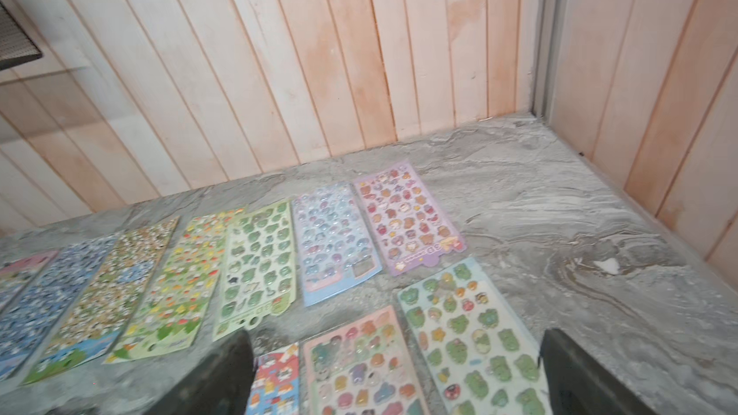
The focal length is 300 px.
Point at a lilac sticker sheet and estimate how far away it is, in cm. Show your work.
Location: (415, 233)
Edge pixels: (374, 231), (438, 205)
Size in pixels = √((438 - 374)² + (231 - 205)²) = 69 px
Actual size ≈ 9.5 cm
Distance from the camera = focal length × actual size / size in pixels = 300 × 9.5 / 69 = 41.3 cm
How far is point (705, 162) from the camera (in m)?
0.310
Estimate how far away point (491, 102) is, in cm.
54.9
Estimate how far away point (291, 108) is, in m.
0.523
